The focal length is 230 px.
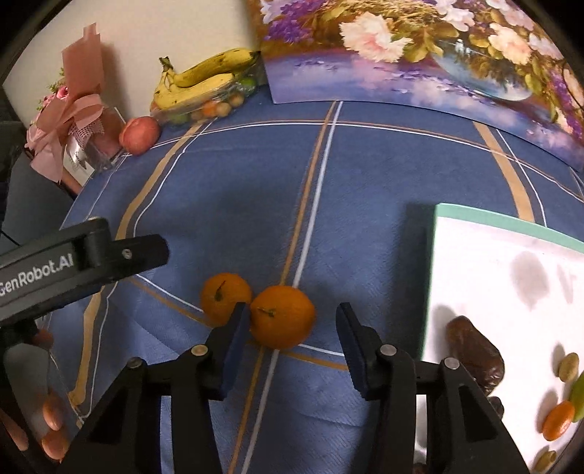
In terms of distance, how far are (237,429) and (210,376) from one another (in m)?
0.09

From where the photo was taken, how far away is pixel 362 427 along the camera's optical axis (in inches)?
3.89

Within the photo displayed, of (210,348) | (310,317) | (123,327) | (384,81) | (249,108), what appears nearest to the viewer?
(210,348)

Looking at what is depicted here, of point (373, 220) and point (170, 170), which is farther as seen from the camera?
point (170, 170)

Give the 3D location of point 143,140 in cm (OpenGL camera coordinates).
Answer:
(-26.5, 19.9, -30.4)

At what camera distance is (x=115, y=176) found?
1.068 feet

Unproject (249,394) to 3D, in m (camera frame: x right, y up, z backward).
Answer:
(-0.027, -0.095, -0.123)

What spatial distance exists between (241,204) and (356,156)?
0.11m

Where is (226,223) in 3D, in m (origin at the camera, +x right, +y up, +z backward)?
(-0.056, 0.023, -0.188)

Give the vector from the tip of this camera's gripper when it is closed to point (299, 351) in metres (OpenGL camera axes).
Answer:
(0.004, -0.027, -0.001)

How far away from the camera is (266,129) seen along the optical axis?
0.24 meters

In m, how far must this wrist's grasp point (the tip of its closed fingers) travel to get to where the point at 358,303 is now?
0.04

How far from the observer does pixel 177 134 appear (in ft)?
1.03

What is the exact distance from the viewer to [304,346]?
131 mm

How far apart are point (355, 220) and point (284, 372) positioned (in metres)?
0.12

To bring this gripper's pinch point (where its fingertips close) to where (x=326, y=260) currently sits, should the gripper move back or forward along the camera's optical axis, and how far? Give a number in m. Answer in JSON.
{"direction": "forward", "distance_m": 0.023}

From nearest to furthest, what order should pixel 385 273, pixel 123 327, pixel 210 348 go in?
pixel 210 348
pixel 385 273
pixel 123 327

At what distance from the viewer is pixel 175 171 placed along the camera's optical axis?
9.77 inches

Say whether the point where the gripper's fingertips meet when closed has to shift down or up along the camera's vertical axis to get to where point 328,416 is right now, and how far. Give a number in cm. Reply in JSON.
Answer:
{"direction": "down", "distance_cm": 6.5}

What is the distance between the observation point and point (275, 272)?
0.16m

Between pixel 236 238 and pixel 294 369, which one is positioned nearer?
pixel 294 369

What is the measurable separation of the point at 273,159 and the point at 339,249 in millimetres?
117

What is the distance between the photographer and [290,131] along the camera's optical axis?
22.8cm

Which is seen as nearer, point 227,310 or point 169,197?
point 227,310

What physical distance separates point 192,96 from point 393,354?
1.254 feet

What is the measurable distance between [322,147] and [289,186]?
0.06 meters

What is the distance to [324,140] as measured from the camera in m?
0.21
